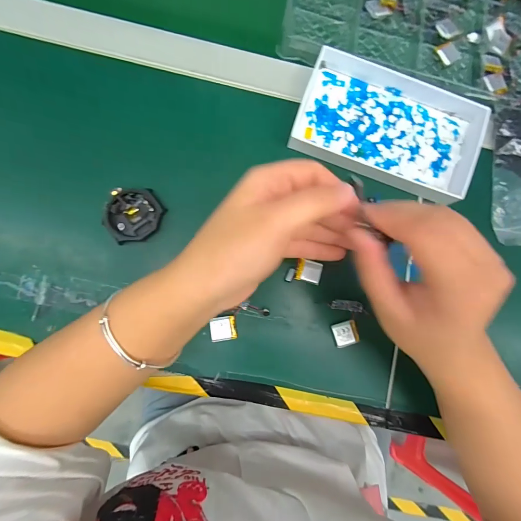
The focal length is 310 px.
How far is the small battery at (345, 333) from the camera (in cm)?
29.0
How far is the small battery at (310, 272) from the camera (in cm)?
29.6
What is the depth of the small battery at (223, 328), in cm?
28.7
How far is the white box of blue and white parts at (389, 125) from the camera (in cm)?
30.6
